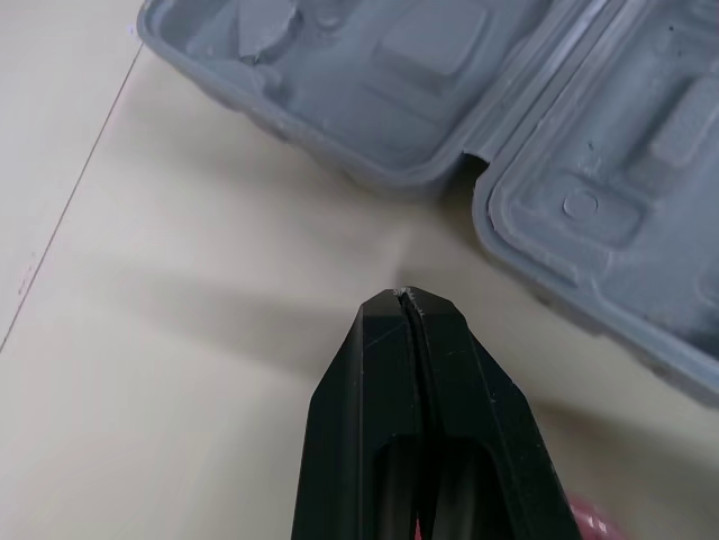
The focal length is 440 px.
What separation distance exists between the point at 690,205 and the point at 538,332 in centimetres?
4.3

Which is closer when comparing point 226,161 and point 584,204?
point 584,204

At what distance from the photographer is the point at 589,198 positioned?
105 mm

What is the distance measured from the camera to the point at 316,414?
0.062 m

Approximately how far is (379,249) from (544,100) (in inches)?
2.22

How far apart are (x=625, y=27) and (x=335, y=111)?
0.079 meters

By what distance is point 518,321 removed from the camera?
0.348 ft

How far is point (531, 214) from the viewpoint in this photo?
0.103 meters

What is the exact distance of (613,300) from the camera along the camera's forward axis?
0.306 feet

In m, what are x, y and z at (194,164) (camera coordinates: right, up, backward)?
(-0.055, 0.034, -0.146)

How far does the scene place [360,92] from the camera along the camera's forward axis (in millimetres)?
133

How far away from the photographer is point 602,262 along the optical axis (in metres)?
0.098

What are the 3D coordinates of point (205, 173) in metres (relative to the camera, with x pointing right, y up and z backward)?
(-0.051, 0.031, -0.144)

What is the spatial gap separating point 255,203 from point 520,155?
0.077m

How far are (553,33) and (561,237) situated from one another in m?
0.057

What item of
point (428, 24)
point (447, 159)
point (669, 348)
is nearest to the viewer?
point (669, 348)

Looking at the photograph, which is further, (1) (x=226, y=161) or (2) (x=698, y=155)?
(1) (x=226, y=161)

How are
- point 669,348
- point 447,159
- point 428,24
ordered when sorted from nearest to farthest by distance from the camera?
point 669,348
point 447,159
point 428,24

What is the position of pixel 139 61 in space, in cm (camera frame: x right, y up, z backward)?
(-8.6, 8.0, -16.9)

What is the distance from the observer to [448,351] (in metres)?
0.068

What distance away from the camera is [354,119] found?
130 mm

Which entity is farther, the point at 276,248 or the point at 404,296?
the point at 276,248

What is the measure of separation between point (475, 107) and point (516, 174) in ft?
0.090
